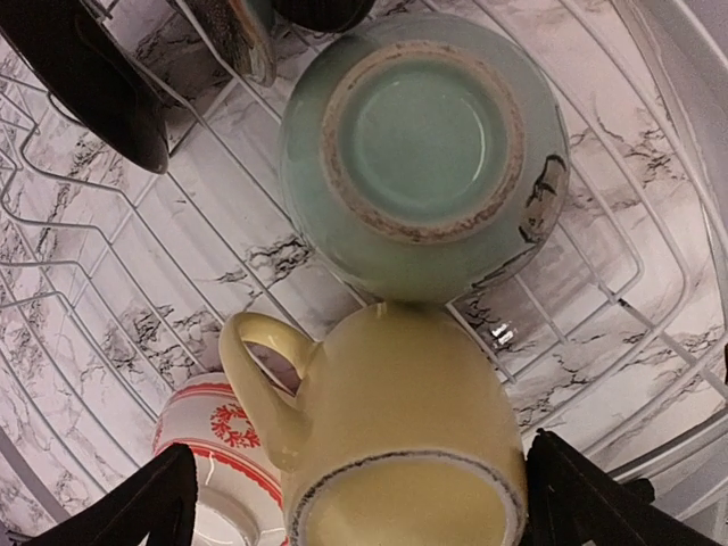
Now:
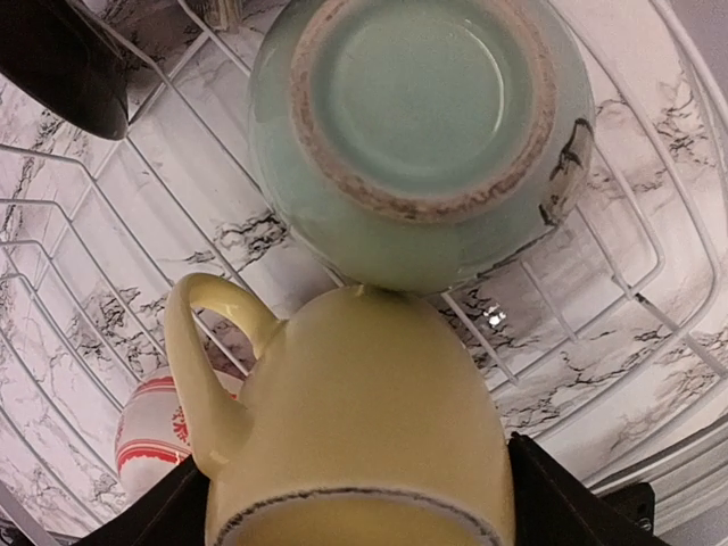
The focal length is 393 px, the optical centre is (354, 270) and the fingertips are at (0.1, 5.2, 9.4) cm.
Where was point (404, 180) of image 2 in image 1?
[409, 211]
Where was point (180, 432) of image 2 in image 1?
[217, 430]
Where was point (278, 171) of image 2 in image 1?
[310, 204]
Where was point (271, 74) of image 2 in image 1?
[301, 124]
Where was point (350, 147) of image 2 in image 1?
[369, 187]
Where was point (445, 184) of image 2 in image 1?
[440, 214]
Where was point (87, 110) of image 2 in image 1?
[138, 147]
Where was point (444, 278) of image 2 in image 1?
[445, 289]
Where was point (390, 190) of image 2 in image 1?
[399, 220]
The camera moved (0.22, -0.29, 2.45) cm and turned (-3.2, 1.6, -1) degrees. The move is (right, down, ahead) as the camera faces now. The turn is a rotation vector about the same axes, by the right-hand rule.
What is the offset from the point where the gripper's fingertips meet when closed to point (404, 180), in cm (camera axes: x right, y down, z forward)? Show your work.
Same point in image 1: (409, 211)
Lens distortion: too large to triangulate
Depth by eye ≈ 7.6 cm
Right of the camera = (x - centre x) · depth / focal length = (404 - 354) · 7.6 / 393 = 1.0 cm
Down from the camera = (y - centre y) · depth / focal length = (180 - 270) · 7.6 / 393 = -1.7 cm
Offset = (right, down, depth) - fingertips = (1.0, -1.7, 7.6) - (0.1, 5.2, 9.4) = (0.9, -6.9, -1.8) cm
Between the fingers? no
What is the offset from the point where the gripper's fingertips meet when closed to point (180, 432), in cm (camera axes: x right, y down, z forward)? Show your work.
Same point in image 1: (217, 430)
Lens distortion: too large to triangulate
Depth by eye ≈ 13.8 cm
Right of the camera ≈ -7.0 cm
Down from the camera ≈ 6.5 cm
Offset = (right, down, depth) - fingertips = (-7.0, 6.5, 13.8) - (0.1, 5.2, 9.4) = (-7.1, 1.3, 4.4) cm
Between the fingers? no
